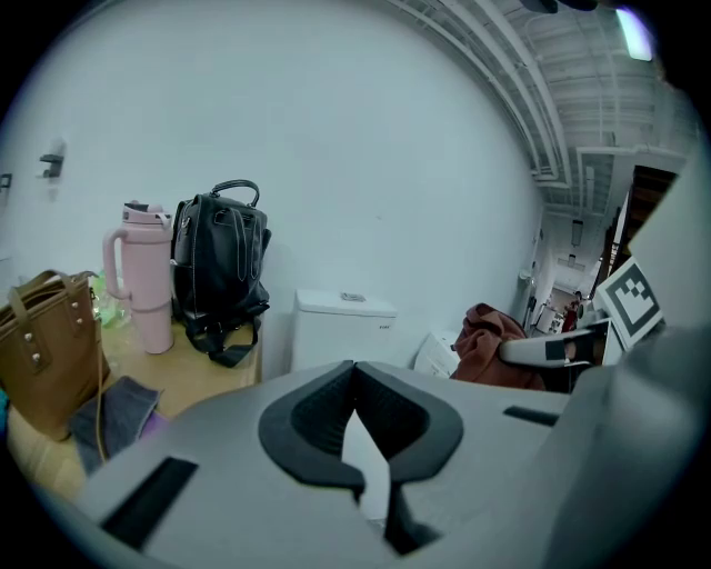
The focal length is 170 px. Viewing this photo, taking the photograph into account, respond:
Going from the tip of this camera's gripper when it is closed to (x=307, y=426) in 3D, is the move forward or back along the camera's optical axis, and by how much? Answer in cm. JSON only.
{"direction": "back", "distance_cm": 4.9}

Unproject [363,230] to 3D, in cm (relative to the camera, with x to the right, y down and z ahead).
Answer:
(3.6, -22.0, 67.3)

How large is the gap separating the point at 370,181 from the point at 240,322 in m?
0.673

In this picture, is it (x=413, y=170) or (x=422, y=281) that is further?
(x=422, y=281)

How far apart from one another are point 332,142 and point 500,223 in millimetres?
1478

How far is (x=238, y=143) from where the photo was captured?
1.277 feet

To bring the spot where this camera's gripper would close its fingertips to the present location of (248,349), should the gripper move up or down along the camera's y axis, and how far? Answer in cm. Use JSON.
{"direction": "down", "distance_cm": 6.6}

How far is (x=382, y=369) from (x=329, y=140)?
2.383 feet

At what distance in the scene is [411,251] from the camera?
0.805 metres

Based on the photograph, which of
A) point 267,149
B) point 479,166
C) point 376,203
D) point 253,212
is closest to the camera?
point 253,212

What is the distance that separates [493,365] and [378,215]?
657mm

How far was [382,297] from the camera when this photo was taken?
2.666ft

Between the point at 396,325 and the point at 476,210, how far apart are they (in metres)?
0.944

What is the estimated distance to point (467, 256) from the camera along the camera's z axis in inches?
40.11

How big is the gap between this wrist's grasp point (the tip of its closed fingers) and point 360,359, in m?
0.528

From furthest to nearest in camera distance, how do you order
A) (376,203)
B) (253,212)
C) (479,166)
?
(479,166), (376,203), (253,212)

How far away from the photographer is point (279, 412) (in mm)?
53

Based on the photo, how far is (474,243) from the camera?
3.368 feet

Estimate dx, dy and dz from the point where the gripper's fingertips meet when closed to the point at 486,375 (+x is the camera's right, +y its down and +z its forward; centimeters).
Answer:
(14.8, 5.5, 4.5)

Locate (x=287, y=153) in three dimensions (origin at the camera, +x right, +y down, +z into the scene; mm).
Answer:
(-234, -449, 470)

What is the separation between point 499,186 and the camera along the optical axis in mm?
1019

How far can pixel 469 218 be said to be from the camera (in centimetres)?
93.3

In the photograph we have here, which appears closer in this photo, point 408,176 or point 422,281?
point 408,176

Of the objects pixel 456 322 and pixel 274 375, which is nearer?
pixel 274 375

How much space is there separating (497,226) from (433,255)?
0.860m

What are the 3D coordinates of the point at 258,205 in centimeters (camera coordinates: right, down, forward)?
(-32.5, -26.6, 48.9)

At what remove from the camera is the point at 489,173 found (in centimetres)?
93.0
